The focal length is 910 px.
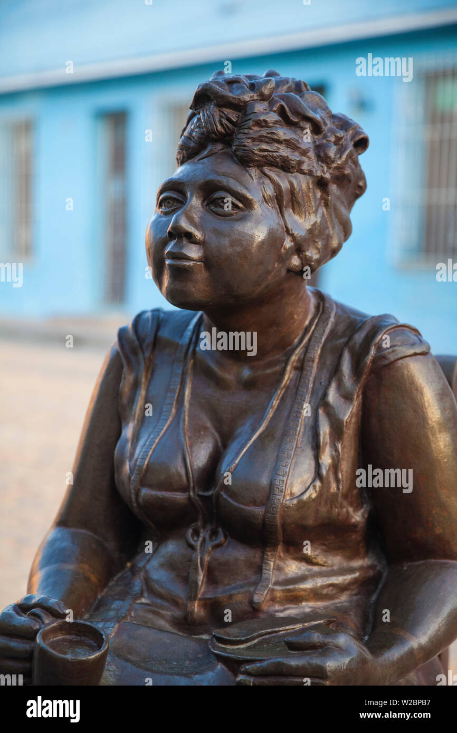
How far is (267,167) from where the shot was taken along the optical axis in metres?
2.20

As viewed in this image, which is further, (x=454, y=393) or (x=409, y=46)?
(x=409, y=46)

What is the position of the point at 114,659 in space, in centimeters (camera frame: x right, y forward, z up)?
(-27, 217, -70)

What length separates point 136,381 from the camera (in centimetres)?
254

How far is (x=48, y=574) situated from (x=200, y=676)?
534 mm

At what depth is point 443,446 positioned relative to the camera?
2256 mm

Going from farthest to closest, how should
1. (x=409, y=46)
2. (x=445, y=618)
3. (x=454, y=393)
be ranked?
(x=409, y=46) → (x=454, y=393) → (x=445, y=618)

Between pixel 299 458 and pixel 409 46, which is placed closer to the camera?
pixel 299 458

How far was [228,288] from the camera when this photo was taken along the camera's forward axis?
2184 millimetres

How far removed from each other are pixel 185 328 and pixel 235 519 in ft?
2.01

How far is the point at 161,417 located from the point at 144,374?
157 mm

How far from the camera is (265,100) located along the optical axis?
87.5 inches

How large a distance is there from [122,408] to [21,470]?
554cm

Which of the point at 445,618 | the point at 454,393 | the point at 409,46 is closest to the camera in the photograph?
the point at 445,618

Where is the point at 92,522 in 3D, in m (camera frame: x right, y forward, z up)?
(-0.39, 2.58, -0.45)

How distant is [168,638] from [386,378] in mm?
848

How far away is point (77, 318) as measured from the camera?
1560cm

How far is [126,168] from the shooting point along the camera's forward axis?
1473 centimetres

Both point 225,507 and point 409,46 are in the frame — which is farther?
point 409,46

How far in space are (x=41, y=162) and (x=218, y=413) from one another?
14.2m

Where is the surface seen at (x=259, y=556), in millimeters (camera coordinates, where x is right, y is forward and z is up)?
(77, 2270, -474)

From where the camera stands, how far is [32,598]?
2.13 meters

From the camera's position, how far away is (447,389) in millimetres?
2301
